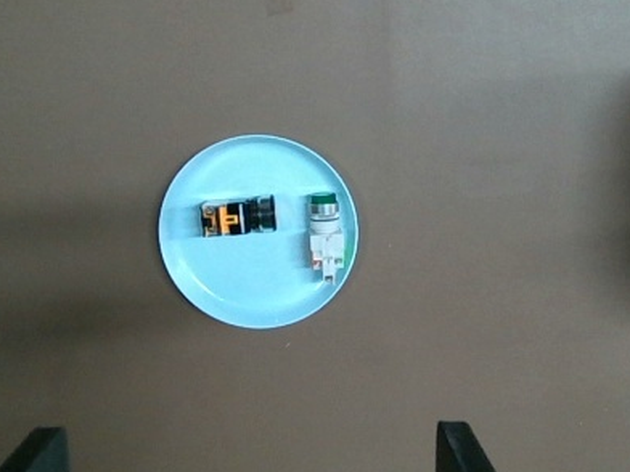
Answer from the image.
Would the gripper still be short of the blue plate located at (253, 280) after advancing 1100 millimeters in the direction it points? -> nope
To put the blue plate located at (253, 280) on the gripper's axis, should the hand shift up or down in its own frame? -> down
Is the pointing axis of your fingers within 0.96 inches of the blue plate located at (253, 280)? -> nope
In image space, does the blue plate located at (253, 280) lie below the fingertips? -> nope
